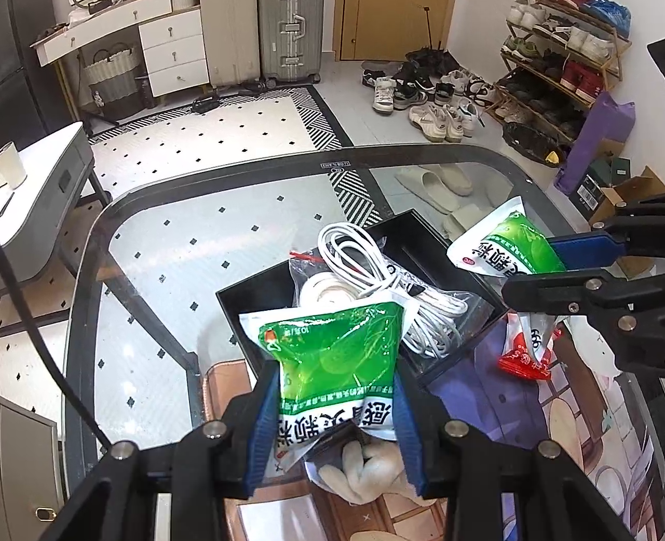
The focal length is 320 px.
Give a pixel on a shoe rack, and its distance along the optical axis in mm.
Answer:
[562, 60], 994 mm

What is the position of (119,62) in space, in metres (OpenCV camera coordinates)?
(-1.170, -1.159, 1.171)

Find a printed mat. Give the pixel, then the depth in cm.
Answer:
[494, 408], 22.5 cm

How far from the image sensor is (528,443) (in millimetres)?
203

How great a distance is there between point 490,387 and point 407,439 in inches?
7.79

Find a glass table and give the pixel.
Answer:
(94,273)

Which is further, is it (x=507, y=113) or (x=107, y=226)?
(x=507, y=113)

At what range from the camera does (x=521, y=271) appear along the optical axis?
129 millimetres

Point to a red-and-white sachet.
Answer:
(524,354)

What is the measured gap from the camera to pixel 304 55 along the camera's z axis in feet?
4.826

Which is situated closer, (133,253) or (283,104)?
(133,253)

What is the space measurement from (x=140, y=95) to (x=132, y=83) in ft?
0.332

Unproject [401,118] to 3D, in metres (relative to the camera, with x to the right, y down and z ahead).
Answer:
(0.334, -0.744, 1.408)

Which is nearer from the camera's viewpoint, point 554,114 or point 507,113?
point 554,114

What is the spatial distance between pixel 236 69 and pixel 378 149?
1.496m

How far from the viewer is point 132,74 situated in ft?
4.207

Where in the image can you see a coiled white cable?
[391,284]

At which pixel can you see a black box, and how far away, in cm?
(255, 299), 21.8 cm

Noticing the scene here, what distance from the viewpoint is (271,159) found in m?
0.422

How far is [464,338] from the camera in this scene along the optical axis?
22.0 cm

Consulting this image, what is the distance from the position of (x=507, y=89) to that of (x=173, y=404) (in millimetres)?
1935

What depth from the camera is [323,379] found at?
4.19 inches

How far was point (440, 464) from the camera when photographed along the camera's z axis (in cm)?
6.6
